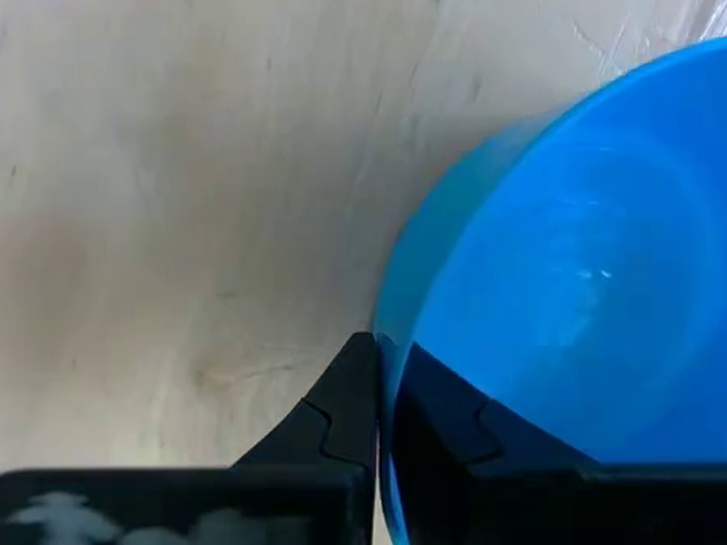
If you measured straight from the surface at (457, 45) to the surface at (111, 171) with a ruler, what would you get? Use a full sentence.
The 3D distance between the surface at (457, 45) and the surface at (111, 171) comes to 3.2 inches.
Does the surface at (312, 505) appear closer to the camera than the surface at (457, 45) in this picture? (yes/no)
yes
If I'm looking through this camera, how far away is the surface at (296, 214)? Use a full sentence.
Relative to the camera, the surface at (296, 214) sits at a depth of 4.6 inches.
